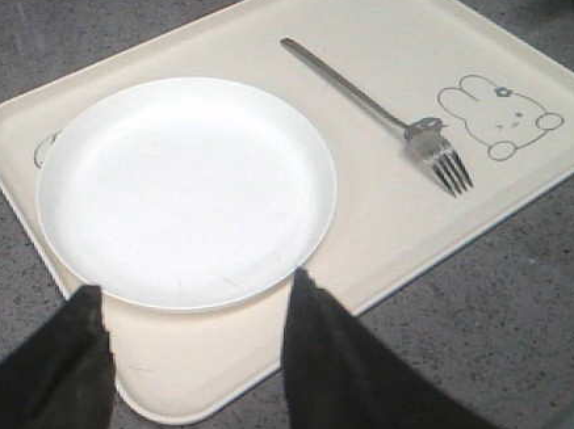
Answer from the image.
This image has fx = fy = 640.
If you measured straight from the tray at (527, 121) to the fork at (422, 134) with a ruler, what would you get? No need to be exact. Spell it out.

eight centimetres

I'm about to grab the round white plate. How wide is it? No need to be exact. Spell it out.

eighteen centimetres

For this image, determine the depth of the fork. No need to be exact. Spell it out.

forty-two centimetres

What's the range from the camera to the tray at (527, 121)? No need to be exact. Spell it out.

forty-four centimetres

